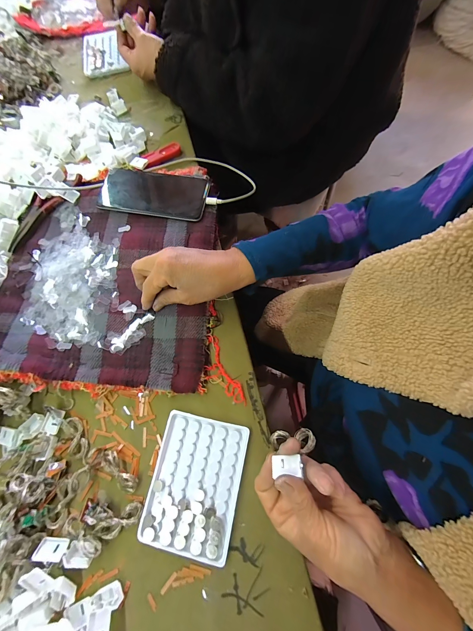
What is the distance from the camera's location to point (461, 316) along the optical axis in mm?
197

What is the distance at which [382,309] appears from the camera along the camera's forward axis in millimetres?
251

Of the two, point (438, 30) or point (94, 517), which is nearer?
point (94, 517)

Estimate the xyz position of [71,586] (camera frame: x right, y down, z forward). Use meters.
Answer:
(-0.161, 0.264, 0.259)

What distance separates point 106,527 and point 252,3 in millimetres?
669

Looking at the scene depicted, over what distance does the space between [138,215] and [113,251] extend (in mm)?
65

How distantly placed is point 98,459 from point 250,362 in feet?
0.663

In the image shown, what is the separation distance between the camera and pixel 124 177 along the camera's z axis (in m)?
0.405

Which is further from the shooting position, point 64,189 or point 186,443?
point 64,189

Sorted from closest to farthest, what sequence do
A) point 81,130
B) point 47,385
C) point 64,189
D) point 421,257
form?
point 421,257 → point 47,385 → point 64,189 → point 81,130

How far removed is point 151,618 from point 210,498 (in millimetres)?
114

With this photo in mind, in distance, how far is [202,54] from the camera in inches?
16.78

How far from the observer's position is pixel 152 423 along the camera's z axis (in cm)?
31.5

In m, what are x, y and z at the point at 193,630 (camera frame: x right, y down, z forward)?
(-0.041, 0.300, 0.253)

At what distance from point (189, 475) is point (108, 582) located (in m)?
0.121

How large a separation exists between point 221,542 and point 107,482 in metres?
0.139

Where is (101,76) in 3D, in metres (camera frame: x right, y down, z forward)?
(-0.276, -0.487, 0.547)

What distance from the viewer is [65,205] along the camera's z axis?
40.7 centimetres

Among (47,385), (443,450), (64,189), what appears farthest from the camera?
(64,189)

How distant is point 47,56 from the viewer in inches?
22.58

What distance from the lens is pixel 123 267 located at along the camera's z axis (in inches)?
14.56

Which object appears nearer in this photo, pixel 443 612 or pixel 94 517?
pixel 443 612

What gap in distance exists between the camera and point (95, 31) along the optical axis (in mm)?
603
